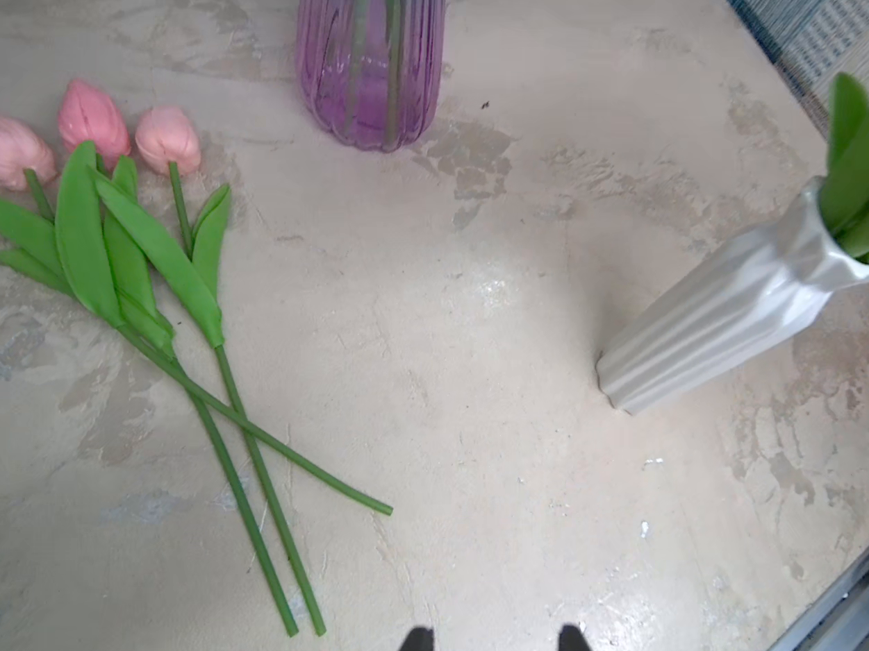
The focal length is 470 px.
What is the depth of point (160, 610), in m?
0.234
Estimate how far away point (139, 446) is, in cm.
25.5
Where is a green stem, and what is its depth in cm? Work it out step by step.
Location: (32, 180)
Edges: (28, 168), (49, 220)
Apparent span = √((49 - 28)² + (220 - 168)²) = 56 px
Real span ≈ 3.4 cm
Depth = focal length · real span / apparent span = 470 · 3.4 / 56 = 28.5 cm
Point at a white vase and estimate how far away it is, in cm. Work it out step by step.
Location: (755, 293)
Edges: (698, 265), (760, 351)
Apparent span = √((760 - 698)² + (351 - 265)²) = 106 px
Real span ≈ 5.7 cm
Depth = focal length · real span / apparent span = 470 · 5.7 / 106 = 25.3 cm
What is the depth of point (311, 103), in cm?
34.7
